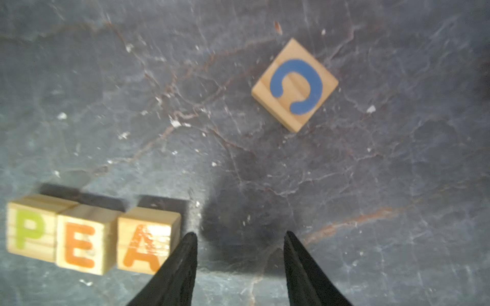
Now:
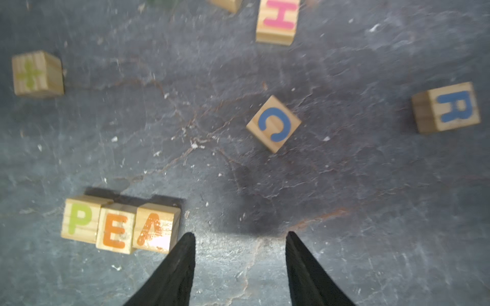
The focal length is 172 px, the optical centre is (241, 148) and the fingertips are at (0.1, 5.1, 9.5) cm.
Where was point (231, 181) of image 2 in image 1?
[230, 173]
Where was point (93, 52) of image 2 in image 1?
out of view
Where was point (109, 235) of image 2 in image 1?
[71, 251]
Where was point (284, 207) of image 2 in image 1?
[304, 207]
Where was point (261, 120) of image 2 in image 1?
[275, 81]
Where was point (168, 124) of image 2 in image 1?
[136, 92]
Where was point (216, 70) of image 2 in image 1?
[202, 3]
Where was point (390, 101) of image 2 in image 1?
[477, 48]
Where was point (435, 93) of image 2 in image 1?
out of view
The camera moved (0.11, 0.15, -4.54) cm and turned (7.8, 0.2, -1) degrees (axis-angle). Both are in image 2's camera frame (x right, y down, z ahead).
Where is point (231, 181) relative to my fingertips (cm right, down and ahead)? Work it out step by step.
Match in image 1: (230, 173)
Lens distortion: small
With the camera's turn undone = (230, 173) rotated by (-7.8, -0.2, 1) degrees = (228, 197)
Shift in y = 197 − 181 = 16 px
Pixels from centre = 197 − 148 = 49 px
Depth = (focal length × move down − pixels from centre × move ahead) ÷ shift = (172 × 0.15 − 49 × (-4.54)) ÷ 16 = (25.8 − (-222.46)) ÷ 16 = 248.26 ÷ 16 = 15.5 cm
Right of the camera ≈ -0.9 cm
Down from the camera ≈ 2.8 cm
From the fingertips = (right, down, depth) − fingertips = (-0.9, 2.8, 15.5) − (0.1, 5.1, 9.5) = (-1.0, -2.3, 6.0) cm
Between the fingers? no
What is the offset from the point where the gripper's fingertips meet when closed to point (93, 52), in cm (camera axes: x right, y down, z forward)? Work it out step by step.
Match in image 1: out of view, so can't triangulate
Depth ≈ 15.8 cm
Right of the camera ≈ -13.6 cm
Down from the camera ≈ -8.2 cm
From the fingertips = (right, down, depth) − fingertips = (-13.6, -8.2, 15.8) − (0.1, 5.1, 9.5) = (-13.7, -13.3, 6.3) cm
Between the fingers? no
